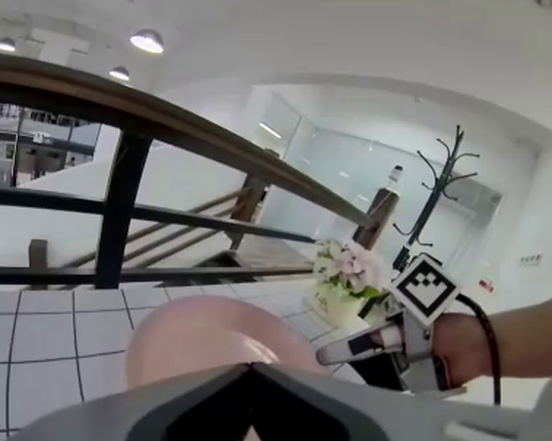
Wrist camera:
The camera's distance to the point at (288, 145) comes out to 4.19 metres.
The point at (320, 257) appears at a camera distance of 0.45 metres.
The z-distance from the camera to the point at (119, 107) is 0.31 metres.
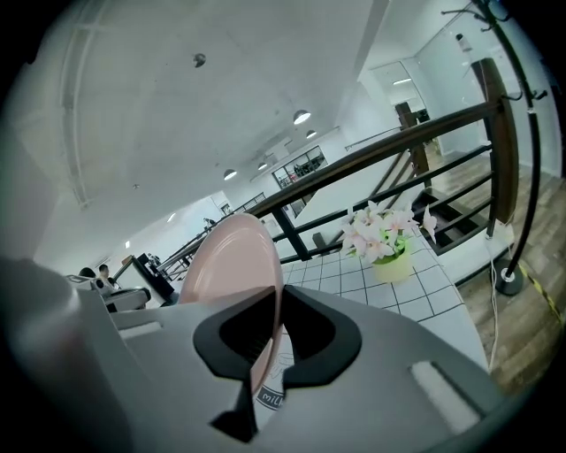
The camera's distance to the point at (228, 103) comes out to 2.55 metres.
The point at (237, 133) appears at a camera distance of 3.90 metres.
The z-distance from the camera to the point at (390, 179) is 1.59 metres.
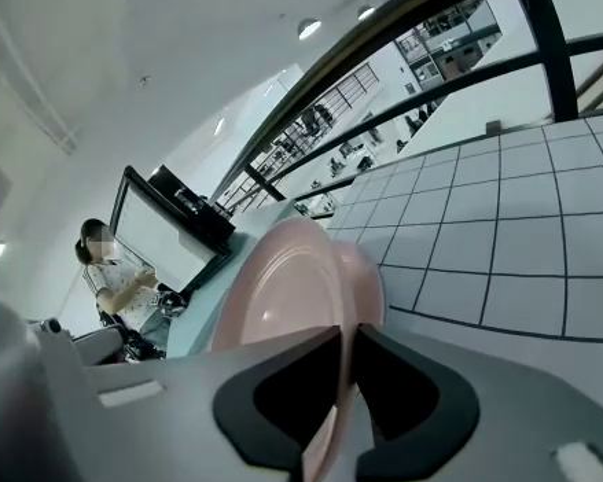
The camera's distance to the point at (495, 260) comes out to 0.14 metres.
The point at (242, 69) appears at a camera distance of 3.46 metres.
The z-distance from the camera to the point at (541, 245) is 0.11 metres.
